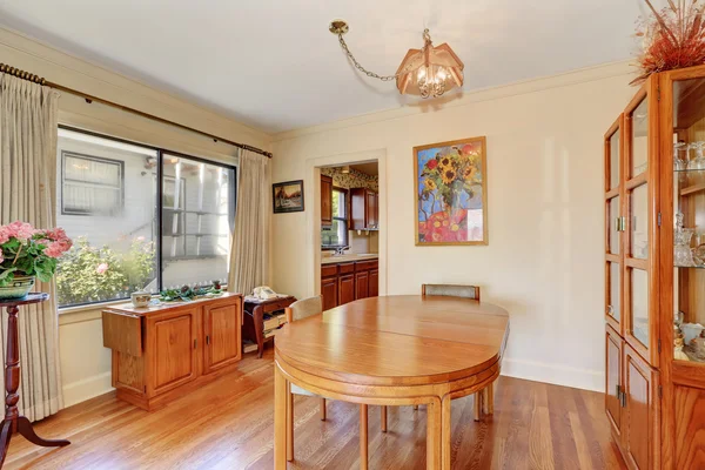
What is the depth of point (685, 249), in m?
1.412
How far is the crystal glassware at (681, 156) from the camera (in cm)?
140.6
